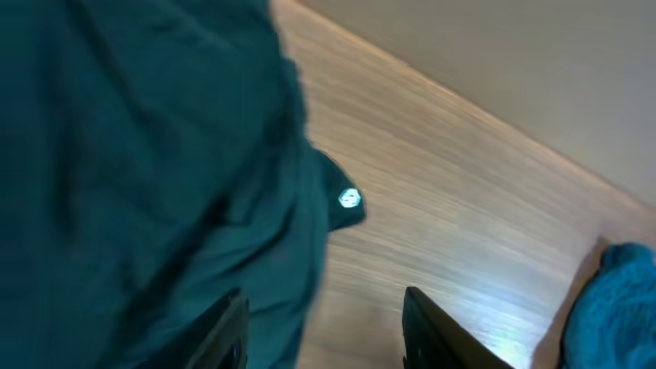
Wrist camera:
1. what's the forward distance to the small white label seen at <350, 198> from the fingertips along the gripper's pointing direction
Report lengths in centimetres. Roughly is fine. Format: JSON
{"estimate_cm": 21}
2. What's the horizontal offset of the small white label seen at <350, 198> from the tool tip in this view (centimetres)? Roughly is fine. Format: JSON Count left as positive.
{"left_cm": -2}
